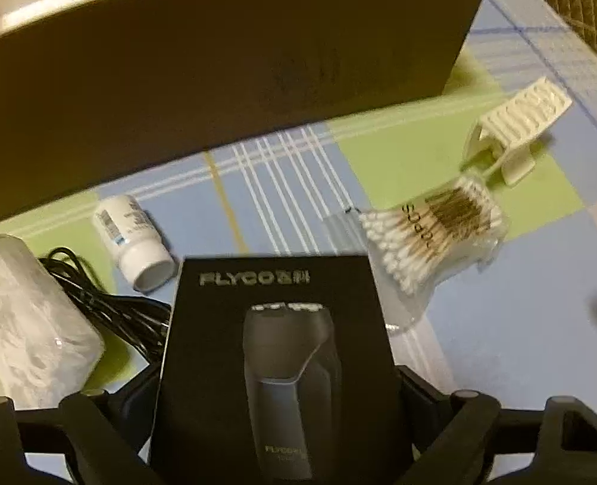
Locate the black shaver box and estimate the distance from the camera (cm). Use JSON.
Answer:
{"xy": [277, 362], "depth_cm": 14.1}

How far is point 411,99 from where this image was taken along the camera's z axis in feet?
0.942

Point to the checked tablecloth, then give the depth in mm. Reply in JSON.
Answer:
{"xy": [559, 362], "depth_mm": 213}

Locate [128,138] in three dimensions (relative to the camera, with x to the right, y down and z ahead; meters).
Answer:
(-0.092, -0.057, 0.225)

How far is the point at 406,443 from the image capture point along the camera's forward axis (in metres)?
0.119

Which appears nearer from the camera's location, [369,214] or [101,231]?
[101,231]

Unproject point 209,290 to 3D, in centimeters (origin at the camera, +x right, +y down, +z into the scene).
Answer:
(-3.4, 1.8, 16.5)

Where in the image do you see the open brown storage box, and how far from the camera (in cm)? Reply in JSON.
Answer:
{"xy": [185, 83], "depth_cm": 20.6}

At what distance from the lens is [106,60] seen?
0.569 ft

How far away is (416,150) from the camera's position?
272 mm

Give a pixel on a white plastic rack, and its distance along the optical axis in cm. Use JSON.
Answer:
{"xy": [518, 126], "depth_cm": 22.9}

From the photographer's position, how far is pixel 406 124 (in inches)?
11.05

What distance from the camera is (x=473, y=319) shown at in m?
0.223

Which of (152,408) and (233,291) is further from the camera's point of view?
(233,291)

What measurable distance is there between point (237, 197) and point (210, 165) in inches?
1.12

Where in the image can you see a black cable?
[108,302]

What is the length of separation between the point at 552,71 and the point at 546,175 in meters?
0.127

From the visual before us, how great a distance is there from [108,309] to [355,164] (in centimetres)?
16.2

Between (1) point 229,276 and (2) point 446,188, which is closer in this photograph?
(1) point 229,276

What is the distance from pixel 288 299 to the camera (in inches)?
6.38

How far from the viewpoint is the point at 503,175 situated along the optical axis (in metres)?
0.264

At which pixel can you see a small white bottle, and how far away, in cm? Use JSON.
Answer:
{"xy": [133, 242], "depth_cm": 20.5}

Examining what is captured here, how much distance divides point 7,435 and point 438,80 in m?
0.298
